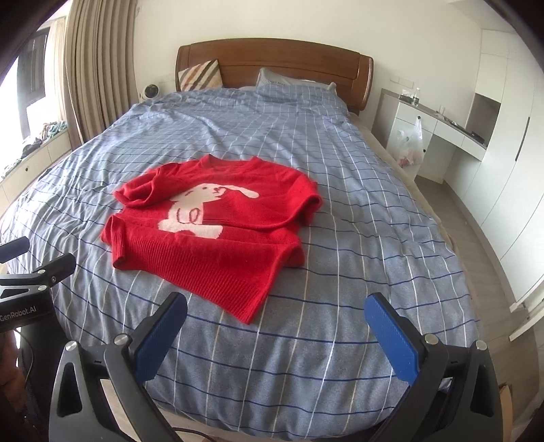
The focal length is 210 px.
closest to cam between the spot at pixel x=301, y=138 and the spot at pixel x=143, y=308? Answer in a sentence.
When the spot at pixel x=301, y=138 and the spot at pixel x=143, y=308 are compared by distance to the camera, the closer is the spot at pixel x=143, y=308.

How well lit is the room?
The room is brightly lit, with daylight coming in from the left.

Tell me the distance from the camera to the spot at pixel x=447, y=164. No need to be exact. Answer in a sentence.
The photo places the spot at pixel x=447, y=164 at a depth of 1768 millimetres.

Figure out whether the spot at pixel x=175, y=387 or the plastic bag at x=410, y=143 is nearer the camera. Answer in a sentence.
The nearer to the camera, of the plastic bag at x=410, y=143 and the spot at pixel x=175, y=387, is the spot at pixel x=175, y=387.

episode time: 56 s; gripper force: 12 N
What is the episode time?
The episode time is 56 s.

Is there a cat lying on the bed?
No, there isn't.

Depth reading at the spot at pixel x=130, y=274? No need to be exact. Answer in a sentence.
The distance from the camera to the spot at pixel x=130, y=274 comes out to 262 millimetres.

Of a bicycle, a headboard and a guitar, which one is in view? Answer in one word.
Headboard

